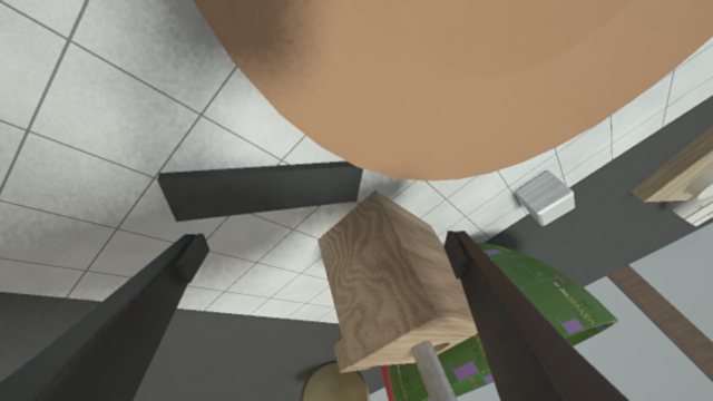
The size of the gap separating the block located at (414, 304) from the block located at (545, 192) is 6 centimetres.
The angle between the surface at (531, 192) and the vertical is 0°.
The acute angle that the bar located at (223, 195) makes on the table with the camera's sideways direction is 9°.
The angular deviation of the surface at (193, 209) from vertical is 90°.
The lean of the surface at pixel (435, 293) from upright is 0°.
